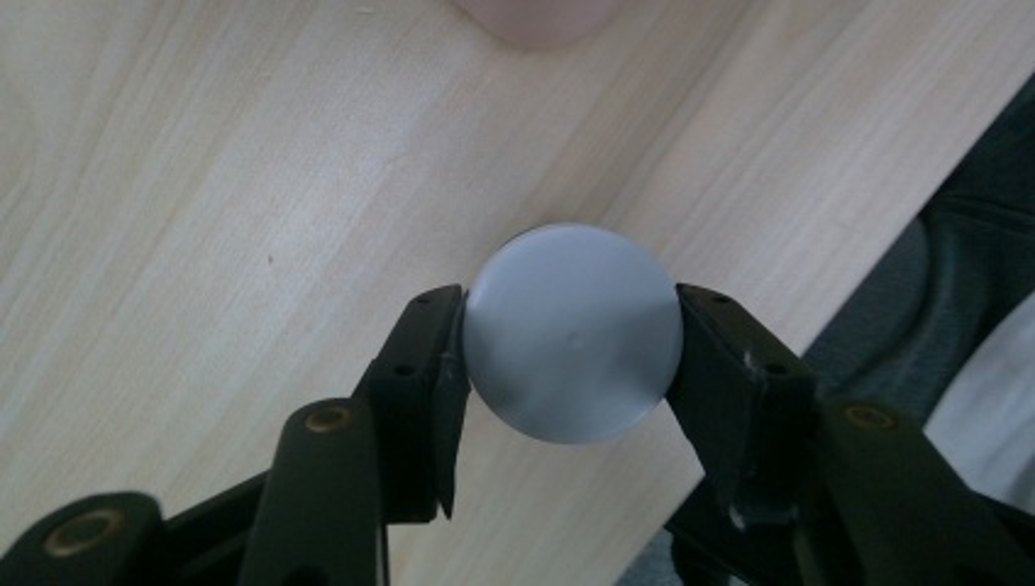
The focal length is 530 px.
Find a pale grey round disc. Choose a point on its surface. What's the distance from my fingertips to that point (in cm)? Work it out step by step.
Where the fingertips would meet: at (563, 328), depth ≈ 11.4 cm
Pale grey round disc: at (572, 321), depth ≈ 9.3 cm
Ahead = object depth − fingertip depth = 9.3 − 11.4 = -2.1 cm
Right of the fingertips ≈ 0.0 cm
Down from the fingertips ≈ -0.3 cm
Straight-line distance = √(ahead² + right² + down²) = √((-2.1)² + 0.0² + (-0.3)²) = 2.1 cm
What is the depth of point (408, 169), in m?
0.16
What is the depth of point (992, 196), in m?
0.27
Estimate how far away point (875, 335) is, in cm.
25.1
